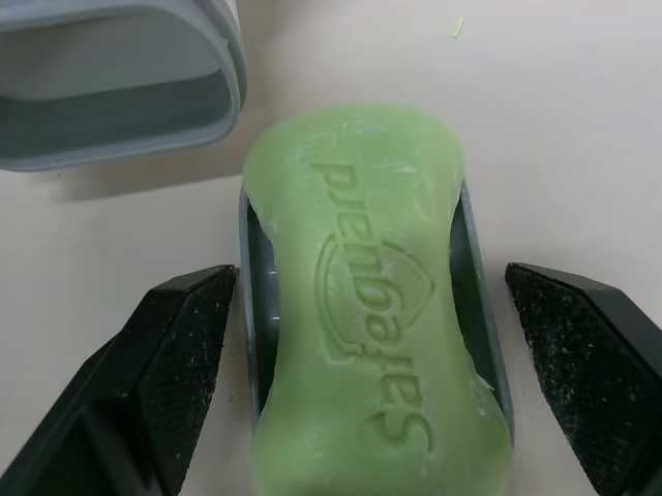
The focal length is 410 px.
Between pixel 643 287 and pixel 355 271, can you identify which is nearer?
pixel 355 271

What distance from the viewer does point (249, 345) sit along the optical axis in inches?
3.61

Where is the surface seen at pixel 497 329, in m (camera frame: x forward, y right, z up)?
(0.092, 0.037, -0.018)

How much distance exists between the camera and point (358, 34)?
0.128 metres

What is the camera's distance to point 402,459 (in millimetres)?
64

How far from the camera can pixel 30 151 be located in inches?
3.73

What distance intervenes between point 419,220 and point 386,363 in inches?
1.09

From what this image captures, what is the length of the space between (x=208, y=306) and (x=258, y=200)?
2.5cm

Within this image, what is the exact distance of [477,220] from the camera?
0.340ft

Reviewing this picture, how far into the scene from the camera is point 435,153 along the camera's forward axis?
0.274ft

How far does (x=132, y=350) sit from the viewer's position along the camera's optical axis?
0.061 metres

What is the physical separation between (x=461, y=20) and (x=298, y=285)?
10.7cm

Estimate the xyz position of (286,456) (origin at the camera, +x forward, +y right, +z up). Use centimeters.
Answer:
(7.0, -0.8, -3.6)

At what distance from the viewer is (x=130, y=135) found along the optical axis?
9.6 cm

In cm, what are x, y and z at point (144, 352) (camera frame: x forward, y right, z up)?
(6.1, -2.9, -1.6)

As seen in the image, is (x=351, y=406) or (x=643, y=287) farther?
(x=643, y=287)

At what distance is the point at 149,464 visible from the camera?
62 millimetres

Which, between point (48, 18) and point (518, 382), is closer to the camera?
point (48, 18)

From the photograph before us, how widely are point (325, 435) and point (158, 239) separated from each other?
0.229 ft

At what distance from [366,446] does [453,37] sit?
12.1cm
